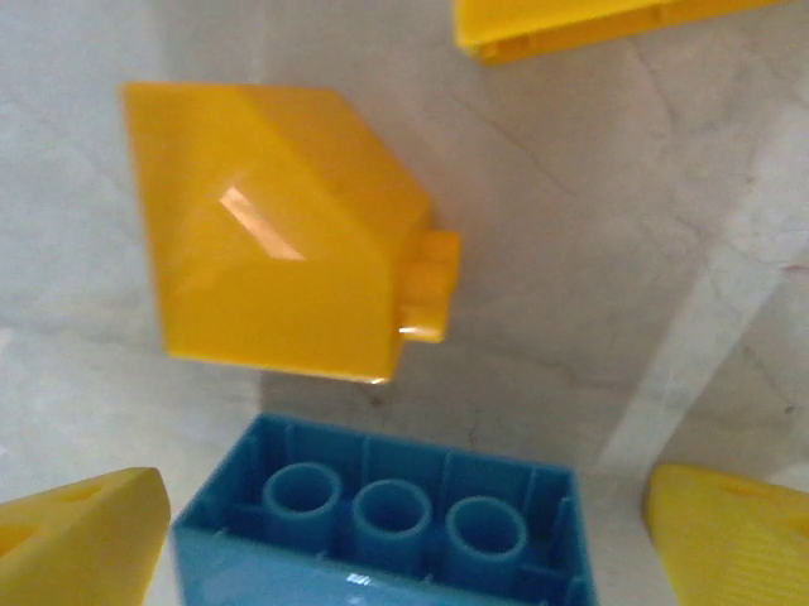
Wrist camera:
[request] Suppose you tipped the photo onto its side so its top edge faced right. Which of the upside-down blue brick at pixel column 393, row 518 or the yellow sloped brick at pixel column 279, row 227 would sit nearer the left edge?
[reply] The upside-down blue brick
[request] If the yellow sloped brick at pixel column 279, row 227 were slid straight up to the top edge of the photo, would it still be in the right half?
[reply] No
[request] If the camera focused exactly on the upside-down blue brick at pixel column 393, row 518, would the yellow sloped brick at pixel column 279, row 227 be blurred because it lies behind the focus or in front of the focus?
[reply] In front of the focus
[request] A robot must reject the incorrect claim about distance to the camera. Which does it reject: the yellow sloped brick at pixel column 279, row 227 is nearer or the upside-down blue brick at pixel column 393, row 518 is nearer?
[reply] The upside-down blue brick is nearer
[request] For someone standing behind the camera and looking the same way, is the yellow sloped brick at pixel column 279, row 227 to their right or left?
[reply] Left
